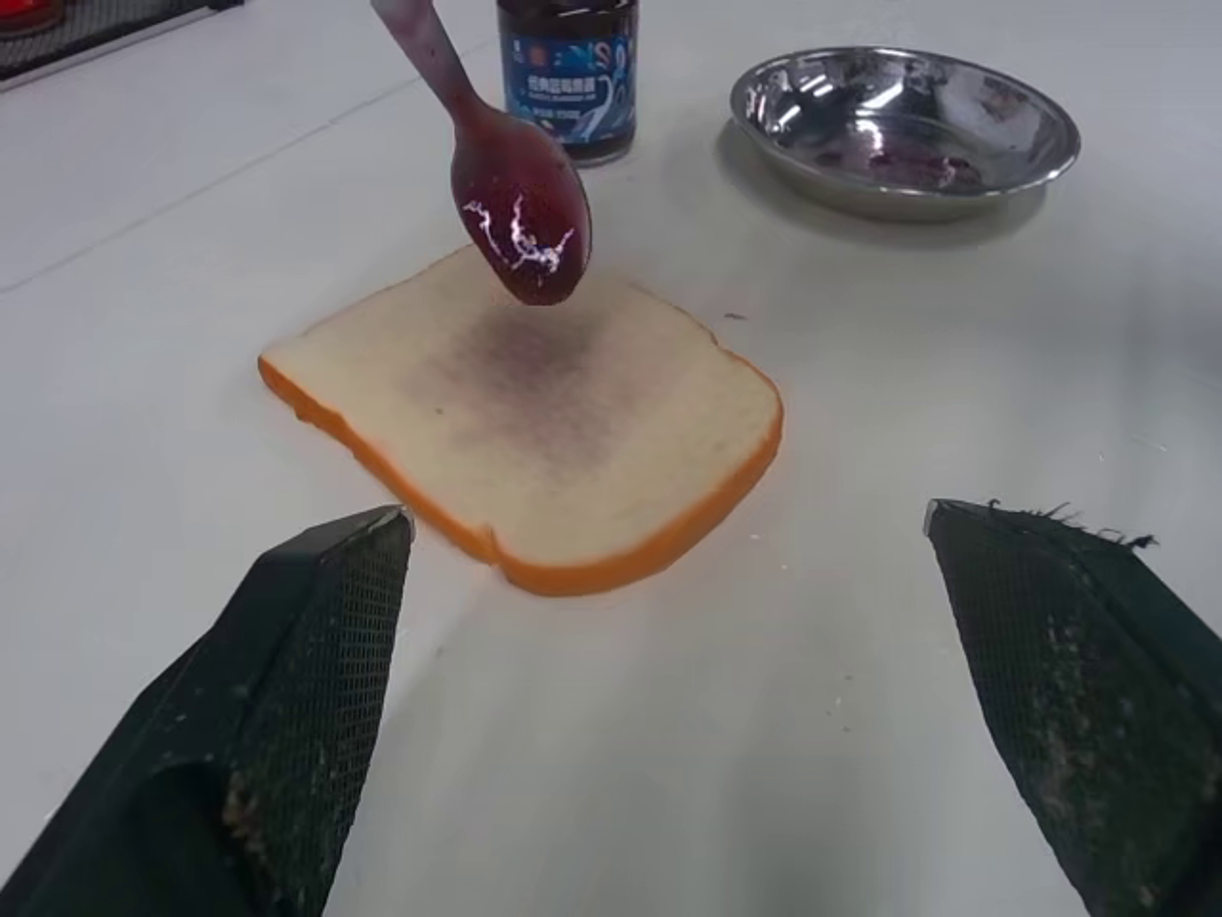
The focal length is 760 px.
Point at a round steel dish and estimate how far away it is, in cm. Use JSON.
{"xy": [904, 128], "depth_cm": 34.5}
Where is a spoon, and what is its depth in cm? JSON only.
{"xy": [499, 167], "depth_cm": 15.4}
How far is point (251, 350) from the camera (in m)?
0.239
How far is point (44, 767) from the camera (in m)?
0.153
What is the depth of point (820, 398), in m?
0.230
